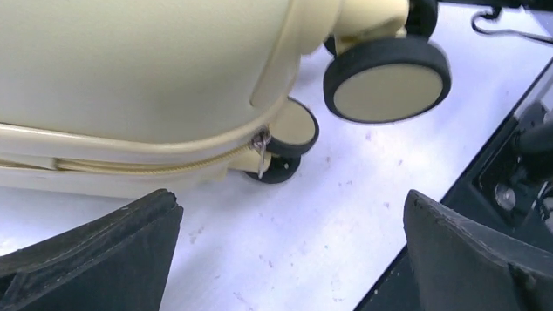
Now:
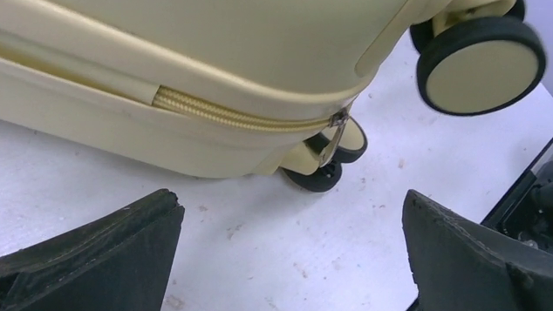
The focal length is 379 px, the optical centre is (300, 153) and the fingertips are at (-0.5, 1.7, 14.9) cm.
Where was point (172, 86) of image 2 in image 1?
[67, 157]
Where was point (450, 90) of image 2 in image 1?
[358, 108]
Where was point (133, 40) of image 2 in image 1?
[18, 130]
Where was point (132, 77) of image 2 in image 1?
[25, 156]
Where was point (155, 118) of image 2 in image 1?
[65, 177]
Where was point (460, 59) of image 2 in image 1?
[356, 84]
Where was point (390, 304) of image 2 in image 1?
[359, 278]
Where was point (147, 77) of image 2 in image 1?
[38, 154]
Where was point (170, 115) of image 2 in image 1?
[79, 173]
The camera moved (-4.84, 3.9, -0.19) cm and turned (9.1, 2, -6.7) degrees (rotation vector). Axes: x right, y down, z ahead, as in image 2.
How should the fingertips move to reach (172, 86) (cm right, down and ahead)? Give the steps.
Match in image 1: (67, 157)
Lens distortion: small
Without the rotation = (67, 157) rotated by (-9.1, -2, 6.7) degrees = (44, 189)
Shift in x = 44 − 172 = -128 px
Pixels from centre = 44 − 300 = -256 px
Depth = (focal length × move right − pixels from centre × move ahead) ÷ shift = (379 × (-4.84) − (-256) × (-0.19)) ÷ (-128) = (-1834.36 − 48.64) ÷ (-128) = -1883 ÷ (-128) = 14.7 cm
Right of the camera = (x − centre x) × depth ÷ focal length = (172 − 300) × 14.7 ÷ 379 = -5.0 cm
Down from the camera = (y − centre y) × depth ÷ focal length = (86 − 153) × 14.7 ÷ 379 = -2.6 cm
From the fingertips = (right, down, depth) − fingertips = (-5.0, -2.6, 14.7) − (-0.5, 1.7, 14.9) = (-4.5, -4.3, -0.2) cm
Between the fingers? no
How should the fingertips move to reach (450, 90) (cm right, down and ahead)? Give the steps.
Match in image 1: (358, 108)
Lens distortion: small
Without the rotation = (358, 108) rotated by (-9.1, -2, 6.7) degrees = (346, 175)
Shift in x = 346 − 450 = -104 px
Pixels from centre = 346 − 300 = 46 px
Depth = (focal length × move right − pixels from centre × move ahead) ÷ shift = (379 × (-4.84) − 46 × (-0.19)) ÷ (-104) = (-1834.36 − (-8.74)) ÷ (-104) = -1825.62 ÷ (-104) = 17.6 cm
Right of the camera = (x − centre x) × depth ÷ focal length = (450 − 300) × 17.6 ÷ 379 = 7.0 cm
Down from the camera = (y − centre y) × depth ÷ focal length = (90 − 153) × 17.6 ÷ 379 = -2.9 cm
From the fingertips = (right, down, depth) − fingertips = (7.0, -2.9, 17.6) − (-0.5, 1.7, 14.9) = (7.5, -4.6, 2.7) cm
Between the fingers? no
